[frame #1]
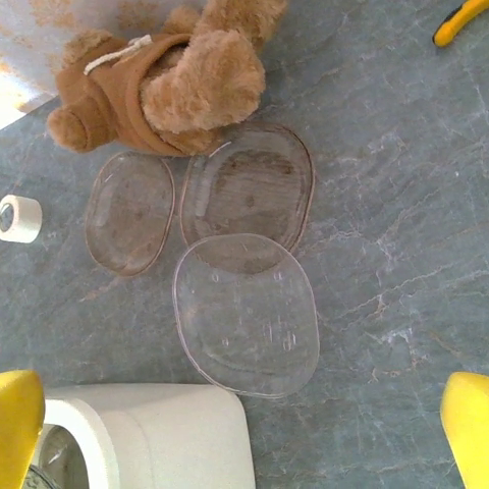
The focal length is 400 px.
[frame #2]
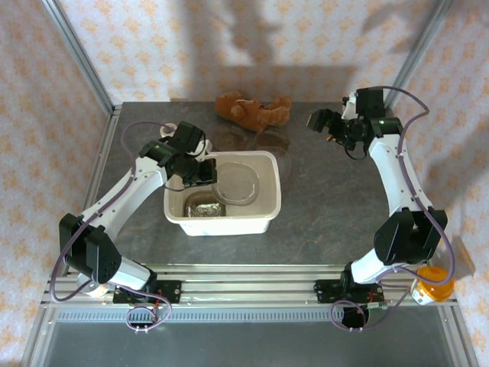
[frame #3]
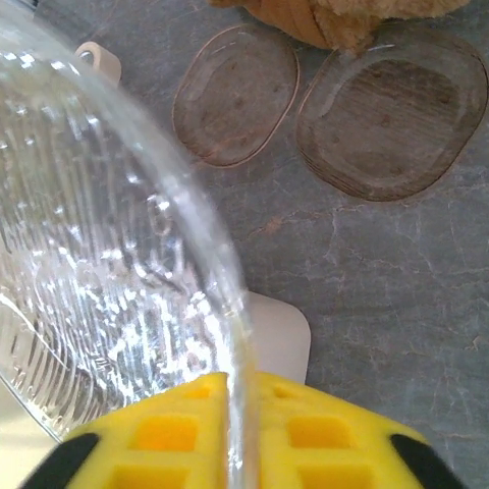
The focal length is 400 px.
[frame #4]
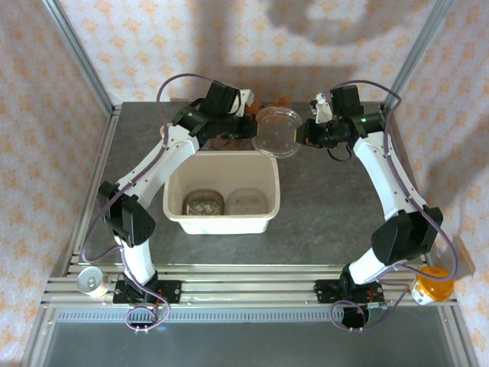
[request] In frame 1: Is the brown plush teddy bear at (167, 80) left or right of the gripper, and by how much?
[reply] 0.06 m to the left
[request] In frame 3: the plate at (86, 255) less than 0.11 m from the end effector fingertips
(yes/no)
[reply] yes
